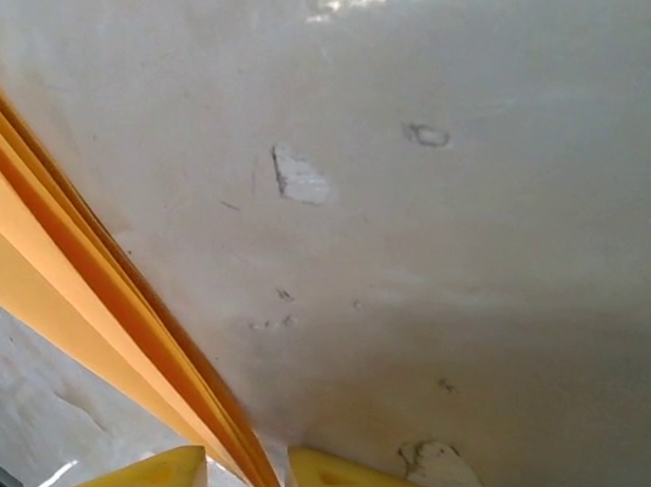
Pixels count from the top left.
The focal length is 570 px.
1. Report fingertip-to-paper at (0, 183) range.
~2.8 inches.
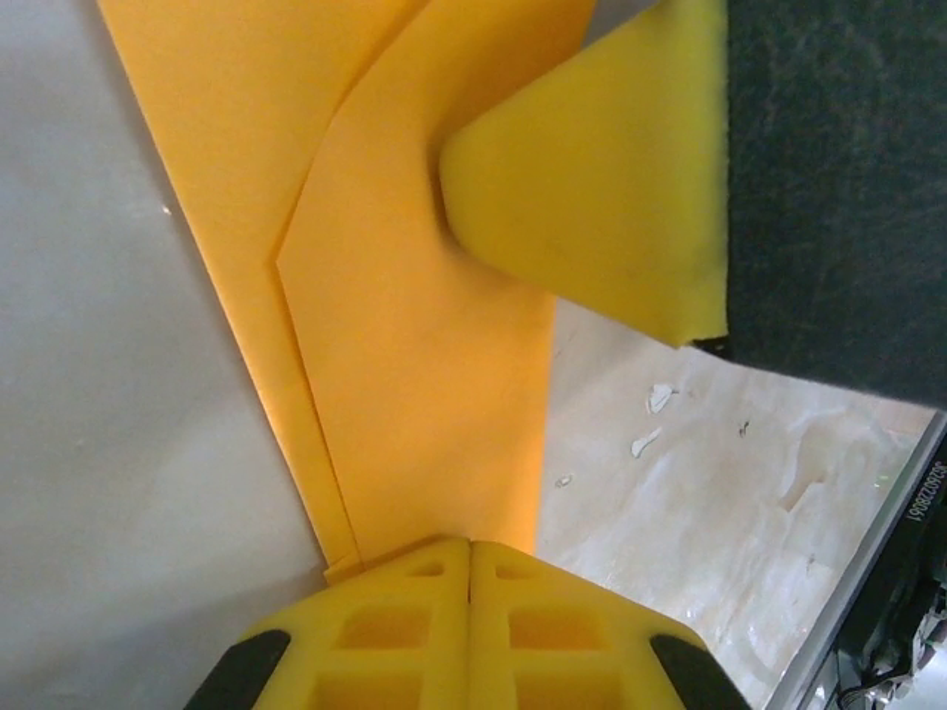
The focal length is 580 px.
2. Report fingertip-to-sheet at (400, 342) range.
~1.6 inches.
